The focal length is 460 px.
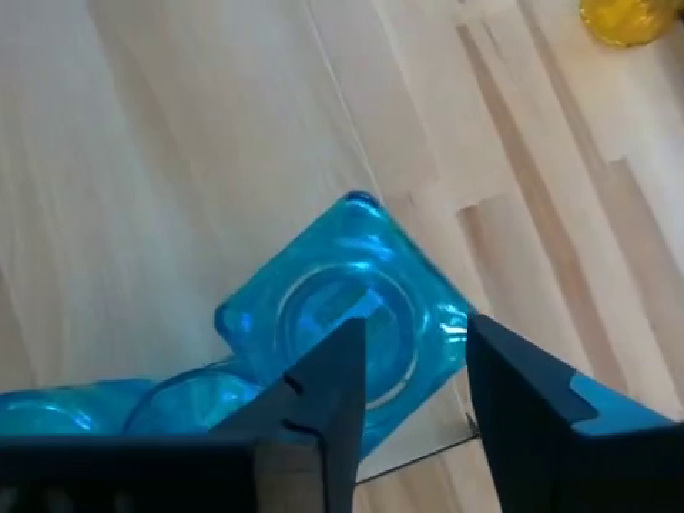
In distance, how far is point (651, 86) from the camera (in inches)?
11.09

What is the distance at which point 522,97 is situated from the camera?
0.940ft

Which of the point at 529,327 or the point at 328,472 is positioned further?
the point at 529,327

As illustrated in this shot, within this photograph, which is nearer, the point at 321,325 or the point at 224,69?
the point at 321,325

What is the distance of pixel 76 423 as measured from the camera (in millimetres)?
163

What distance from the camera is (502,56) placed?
0.950ft

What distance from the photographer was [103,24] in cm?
26.0

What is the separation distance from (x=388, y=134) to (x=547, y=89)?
0.106 m

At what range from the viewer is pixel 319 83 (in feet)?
0.818

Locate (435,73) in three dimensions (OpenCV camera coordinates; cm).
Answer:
(6.0, -11.7, 29.1)

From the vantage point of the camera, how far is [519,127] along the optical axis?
28.5cm

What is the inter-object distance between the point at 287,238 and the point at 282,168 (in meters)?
0.037

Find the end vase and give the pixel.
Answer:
(342, 308)

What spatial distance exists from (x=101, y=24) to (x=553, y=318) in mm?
307

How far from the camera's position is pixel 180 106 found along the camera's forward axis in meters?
0.253

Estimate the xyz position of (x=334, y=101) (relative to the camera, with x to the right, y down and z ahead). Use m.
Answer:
(-0.004, -0.082, 0.248)

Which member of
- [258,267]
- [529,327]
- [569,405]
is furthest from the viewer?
[529,327]

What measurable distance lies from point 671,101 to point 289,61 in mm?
240
